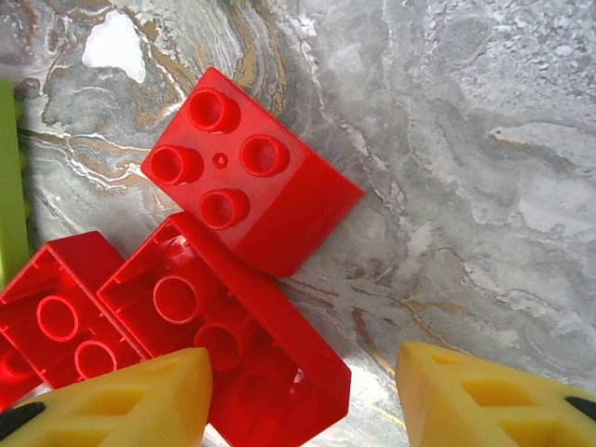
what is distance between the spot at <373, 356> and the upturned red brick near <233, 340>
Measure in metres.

0.042 metres.

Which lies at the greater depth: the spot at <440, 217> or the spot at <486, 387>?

The spot at <440, 217>.

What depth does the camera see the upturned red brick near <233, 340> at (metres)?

0.092 metres.

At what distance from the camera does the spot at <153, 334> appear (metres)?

0.095 metres.

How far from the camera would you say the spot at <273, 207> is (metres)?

0.087 metres.

